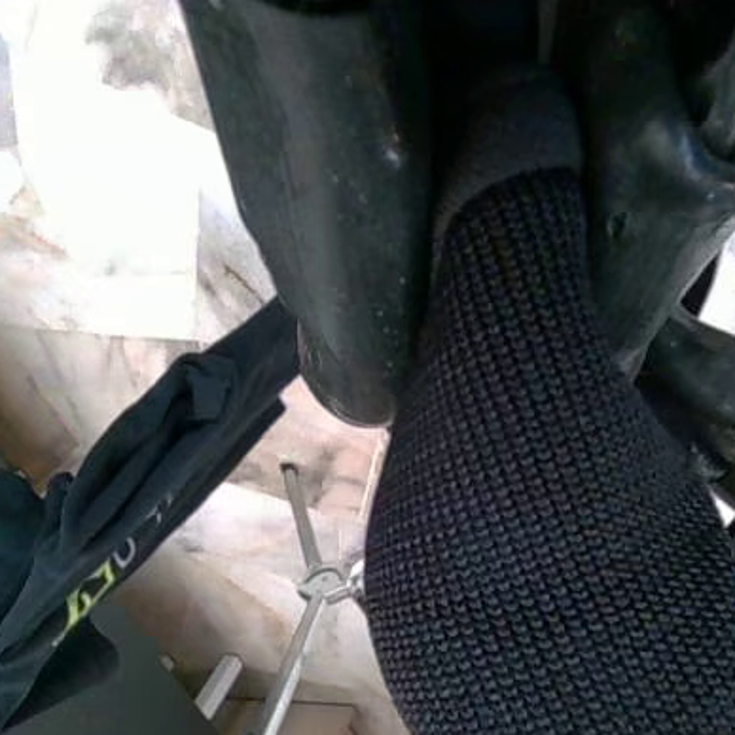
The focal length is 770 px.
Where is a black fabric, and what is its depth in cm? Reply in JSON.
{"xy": [576, 677], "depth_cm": 5.7}
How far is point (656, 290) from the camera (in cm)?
6.8
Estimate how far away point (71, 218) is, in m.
1.031
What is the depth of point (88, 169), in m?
0.982
